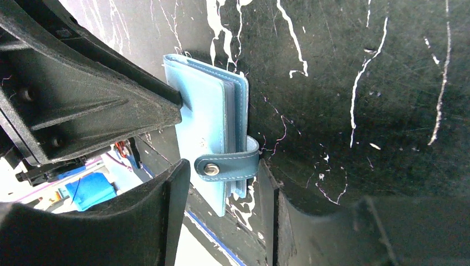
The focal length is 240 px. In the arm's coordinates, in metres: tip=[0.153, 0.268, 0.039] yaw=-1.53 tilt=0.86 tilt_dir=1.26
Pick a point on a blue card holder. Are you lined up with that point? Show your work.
Blue card holder: at (218, 147)
Where the gripper would land if lowered straight down: (222, 163)
Error right in the image: about -0.011 m
Error up in the image: about 0.004 m
Image right, in the arm's axes = (cos(yaw), sin(yaw)) = (cos(-1.53), sin(-1.53)) = (0.041, -0.999)
Image up, in the arm's axes = (-sin(yaw), cos(yaw)) = (0.999, 0.041)
Move = error right * image right + error up * image up = -0.011 * (0.041, -0.999) + 0.004 * (0.999, 0.041) = (0.004, 0.011) m
New position = tip + move = (0.153, 0.268) + (0.004, 0.011) = (0.157, 0.279) m
Length of the move = sqrt(0.004^2 + 0.011^2) = 0.012 m
Lined up (within 0.02 m)? 0.012 < 0.02, so yes
